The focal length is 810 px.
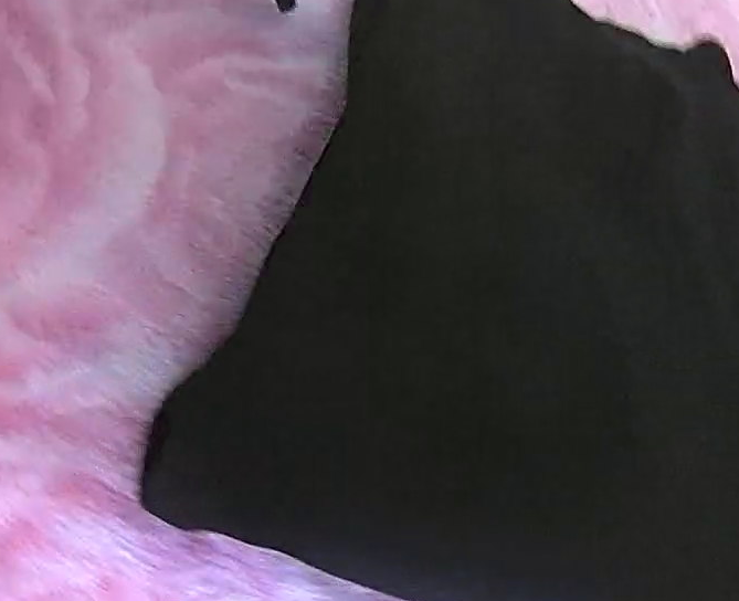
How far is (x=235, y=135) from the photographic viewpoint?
249 mm

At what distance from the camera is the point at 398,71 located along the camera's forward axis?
28.1cm

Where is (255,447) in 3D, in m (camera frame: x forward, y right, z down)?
(0.210, -0.029, 0.037)

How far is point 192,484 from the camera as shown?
202mm

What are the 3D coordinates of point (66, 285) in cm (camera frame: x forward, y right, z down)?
(20.9, -7.9, -0.6)

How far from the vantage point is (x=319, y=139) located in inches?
10.45

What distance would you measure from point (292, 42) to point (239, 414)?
0.445 ft

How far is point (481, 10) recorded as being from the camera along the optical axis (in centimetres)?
31.5

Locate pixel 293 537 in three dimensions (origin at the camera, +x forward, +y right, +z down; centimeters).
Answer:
(20.6, -2.0, 6.0)

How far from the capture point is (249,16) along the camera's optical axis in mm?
272

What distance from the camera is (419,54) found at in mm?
289

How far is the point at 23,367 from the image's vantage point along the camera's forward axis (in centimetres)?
19.7

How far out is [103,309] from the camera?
211 millimetres
